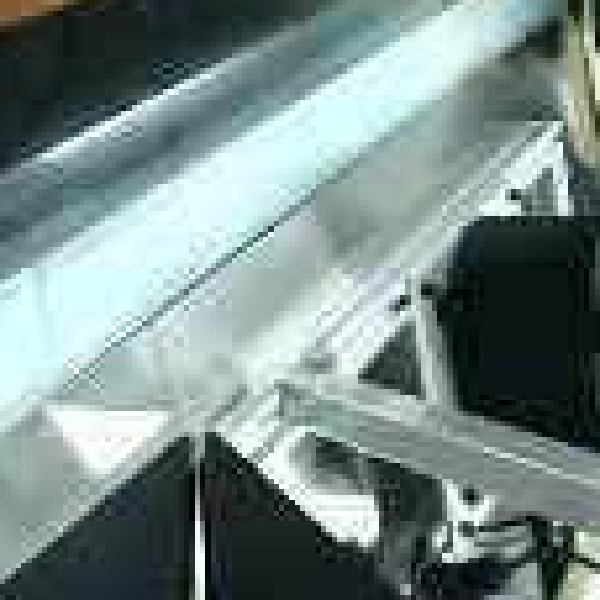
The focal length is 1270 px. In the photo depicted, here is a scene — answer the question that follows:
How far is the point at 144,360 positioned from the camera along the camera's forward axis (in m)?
0.427

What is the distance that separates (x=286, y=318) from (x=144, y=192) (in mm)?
98

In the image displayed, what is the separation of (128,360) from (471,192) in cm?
30.3

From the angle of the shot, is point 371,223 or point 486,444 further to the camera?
point 371,223

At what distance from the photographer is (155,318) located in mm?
431

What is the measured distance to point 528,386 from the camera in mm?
609

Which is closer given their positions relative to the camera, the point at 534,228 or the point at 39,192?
the point at 39,192

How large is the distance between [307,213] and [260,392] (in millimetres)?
86

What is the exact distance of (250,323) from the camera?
485mm

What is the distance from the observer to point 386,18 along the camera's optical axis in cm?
61.4

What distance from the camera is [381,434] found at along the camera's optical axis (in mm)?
449

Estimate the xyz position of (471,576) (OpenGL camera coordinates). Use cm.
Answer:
(8.6, -13.9, -64.8)

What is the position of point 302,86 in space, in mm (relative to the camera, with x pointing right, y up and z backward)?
(1, 91, -540)

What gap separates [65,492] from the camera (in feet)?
1.277

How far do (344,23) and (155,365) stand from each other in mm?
219

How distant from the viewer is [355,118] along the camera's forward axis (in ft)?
1.885

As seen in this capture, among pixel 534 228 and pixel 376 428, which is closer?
pixel 376 428

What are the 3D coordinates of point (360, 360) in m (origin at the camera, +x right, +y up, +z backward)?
(0.025, -0.026, -0.540)

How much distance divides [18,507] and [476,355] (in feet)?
0.990

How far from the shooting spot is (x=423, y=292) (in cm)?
59.3

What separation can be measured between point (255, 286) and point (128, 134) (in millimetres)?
84
